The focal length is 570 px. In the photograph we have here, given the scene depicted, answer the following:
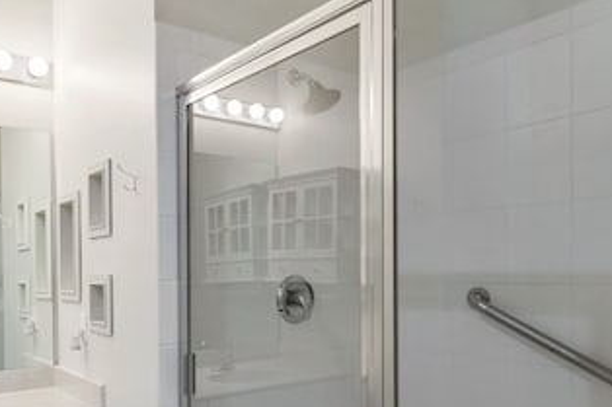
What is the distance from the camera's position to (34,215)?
2.38 meters

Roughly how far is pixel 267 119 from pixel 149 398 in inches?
36.3

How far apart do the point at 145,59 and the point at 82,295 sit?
3.07ft

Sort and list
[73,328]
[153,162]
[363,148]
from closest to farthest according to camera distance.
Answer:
[363,148] → [153,162] → [73,328]

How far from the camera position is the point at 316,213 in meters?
1.50

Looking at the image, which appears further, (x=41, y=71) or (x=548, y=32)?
(x=41, y=71)

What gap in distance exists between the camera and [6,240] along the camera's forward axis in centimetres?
232

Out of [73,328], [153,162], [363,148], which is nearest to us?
[363,148]

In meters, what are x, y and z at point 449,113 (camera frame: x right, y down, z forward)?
(0.40, -0.25, 1.79)

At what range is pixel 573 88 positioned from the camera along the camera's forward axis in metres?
1.72

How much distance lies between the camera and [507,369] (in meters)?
1.79

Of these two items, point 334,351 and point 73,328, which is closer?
point 334,351

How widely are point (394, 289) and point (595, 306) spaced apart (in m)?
0.70

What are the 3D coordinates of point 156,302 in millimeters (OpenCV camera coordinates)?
(-457, 302, 1664)

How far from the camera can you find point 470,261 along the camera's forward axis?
5.88 ft

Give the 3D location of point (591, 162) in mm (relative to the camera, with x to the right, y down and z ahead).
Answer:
(735, -94, 1658)

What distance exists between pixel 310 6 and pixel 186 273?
1195mm

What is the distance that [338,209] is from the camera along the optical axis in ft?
4.71

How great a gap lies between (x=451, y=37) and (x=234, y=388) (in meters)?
1.18

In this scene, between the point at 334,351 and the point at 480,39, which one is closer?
the point at 334,351

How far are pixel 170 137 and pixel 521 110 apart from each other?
3.35ft

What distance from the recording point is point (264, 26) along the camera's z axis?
2.13m

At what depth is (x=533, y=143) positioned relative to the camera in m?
1.76
